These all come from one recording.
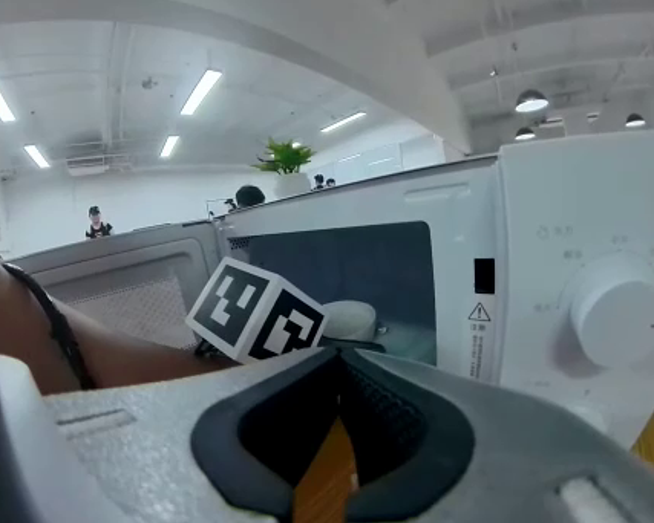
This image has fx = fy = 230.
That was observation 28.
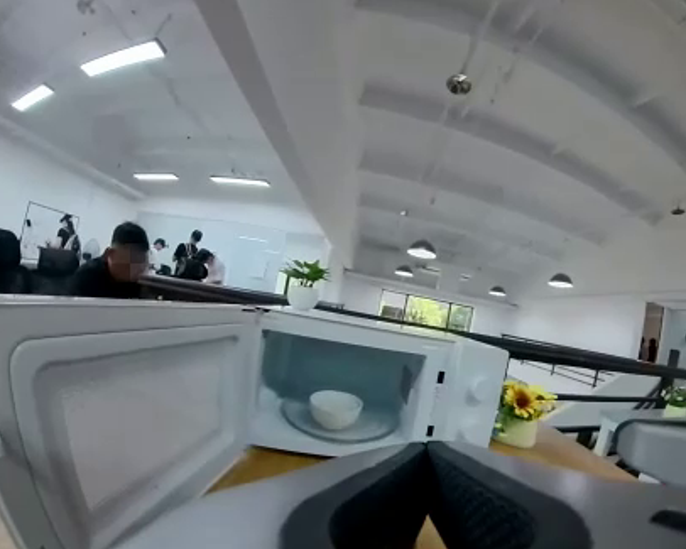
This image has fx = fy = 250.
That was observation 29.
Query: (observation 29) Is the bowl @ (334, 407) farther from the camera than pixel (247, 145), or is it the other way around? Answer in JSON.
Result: {"estimate": "pixel (247, 145)"}
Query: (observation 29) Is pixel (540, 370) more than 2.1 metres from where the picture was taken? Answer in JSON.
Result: {"estimate": true}
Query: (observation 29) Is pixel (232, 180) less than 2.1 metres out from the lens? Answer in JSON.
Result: {"estimate": false}
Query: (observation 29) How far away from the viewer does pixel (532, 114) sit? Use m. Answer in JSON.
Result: {"estimate_m": 2.4}
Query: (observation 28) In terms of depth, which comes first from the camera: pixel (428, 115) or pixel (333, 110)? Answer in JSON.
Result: {"estimate": "pixel (428, 115)"}
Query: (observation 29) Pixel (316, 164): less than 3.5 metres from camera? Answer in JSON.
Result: {"estimate": true}
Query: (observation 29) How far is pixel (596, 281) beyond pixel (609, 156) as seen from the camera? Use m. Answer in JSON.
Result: {"estimate_m": 1.5}
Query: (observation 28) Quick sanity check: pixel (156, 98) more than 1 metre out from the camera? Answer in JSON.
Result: {"estimate": true}
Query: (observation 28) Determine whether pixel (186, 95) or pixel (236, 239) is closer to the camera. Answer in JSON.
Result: {"estimate": "pixel (236, 239)"}
